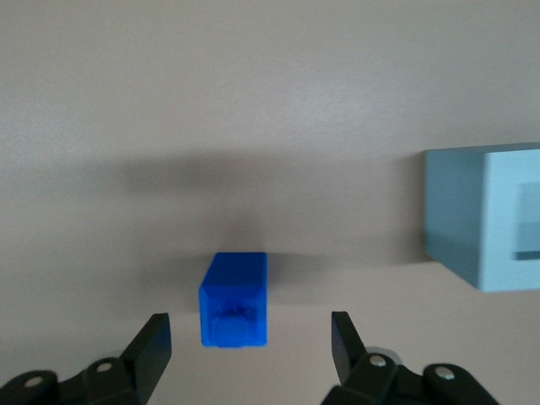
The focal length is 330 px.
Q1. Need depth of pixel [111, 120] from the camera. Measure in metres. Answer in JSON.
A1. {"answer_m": 0.251}

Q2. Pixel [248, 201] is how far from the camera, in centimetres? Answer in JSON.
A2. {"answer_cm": 26.3}

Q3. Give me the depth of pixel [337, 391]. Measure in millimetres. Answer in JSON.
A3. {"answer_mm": 80}

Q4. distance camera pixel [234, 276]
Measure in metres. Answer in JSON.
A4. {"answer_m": 0.217}

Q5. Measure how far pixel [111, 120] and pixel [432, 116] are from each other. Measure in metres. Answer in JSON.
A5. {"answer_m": 0.250}

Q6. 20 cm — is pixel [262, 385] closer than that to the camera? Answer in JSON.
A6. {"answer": false}

